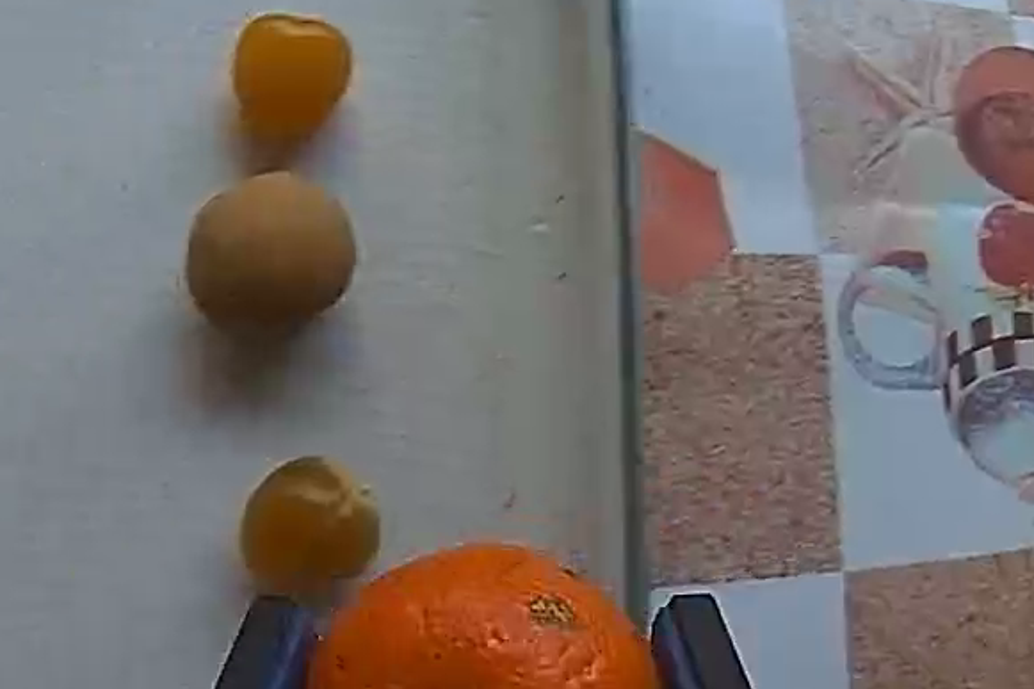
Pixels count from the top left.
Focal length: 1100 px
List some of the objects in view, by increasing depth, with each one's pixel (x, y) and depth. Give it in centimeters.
1. yellow cherry tomato: [308, 526]; 16.5 cm
2. brown round fruit: [273, 250]; 16.8 cm
3. yellow cherry tomato: [289, 72]; 18.2 cm

